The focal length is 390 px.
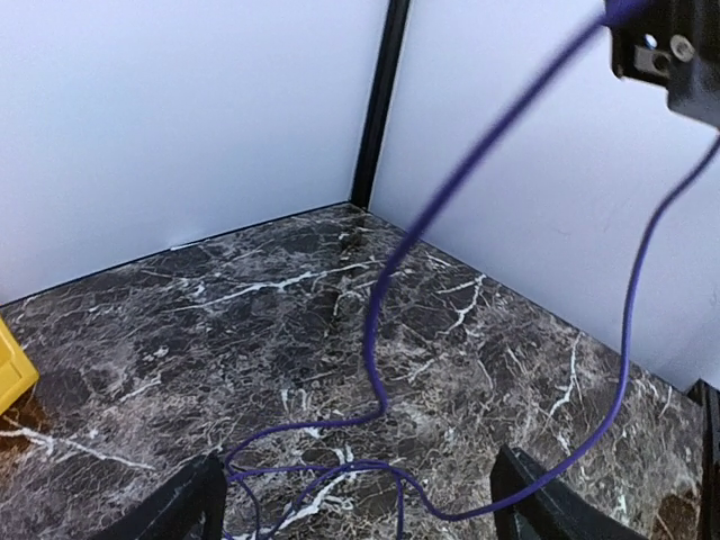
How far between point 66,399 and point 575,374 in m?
0.54

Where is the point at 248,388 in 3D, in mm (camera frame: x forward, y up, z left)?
(323, -103, 91)

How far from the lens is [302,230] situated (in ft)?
1.96

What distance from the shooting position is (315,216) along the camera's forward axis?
64.8 centimetres

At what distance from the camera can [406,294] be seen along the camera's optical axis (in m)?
0.50

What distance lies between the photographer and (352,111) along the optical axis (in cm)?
67.3

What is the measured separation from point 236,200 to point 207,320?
252mm

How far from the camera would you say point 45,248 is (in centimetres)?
37.1

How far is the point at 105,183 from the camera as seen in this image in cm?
40.2

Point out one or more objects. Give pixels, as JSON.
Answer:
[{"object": "purple cable", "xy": [448, 186]}]

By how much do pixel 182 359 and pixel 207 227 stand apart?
27.8 centimetres

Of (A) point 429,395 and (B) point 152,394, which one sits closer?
(B) point 152,394

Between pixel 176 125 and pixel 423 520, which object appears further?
pixel 176 125

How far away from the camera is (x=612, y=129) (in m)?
0.44

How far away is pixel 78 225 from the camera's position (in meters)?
0.40

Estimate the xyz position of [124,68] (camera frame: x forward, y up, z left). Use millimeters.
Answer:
(351, 235, 262)

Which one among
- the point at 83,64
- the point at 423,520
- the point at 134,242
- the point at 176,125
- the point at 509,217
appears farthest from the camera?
the point at 509,217

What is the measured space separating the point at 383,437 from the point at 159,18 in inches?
19.94
